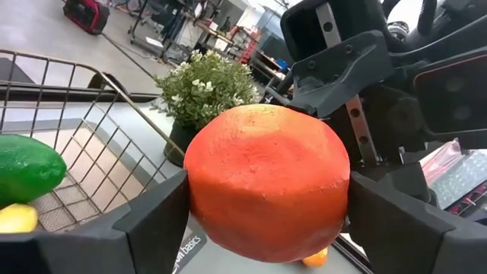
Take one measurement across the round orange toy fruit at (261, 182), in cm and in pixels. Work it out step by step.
True span ~ 6.1 cm
Edges: (187, 175), (347, 191)
Apparent span = sqrt((347 - 187)**2 + (191 - 175)**2) = 161 px
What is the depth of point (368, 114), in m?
0.169
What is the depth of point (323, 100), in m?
0.119
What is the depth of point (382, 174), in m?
0.151
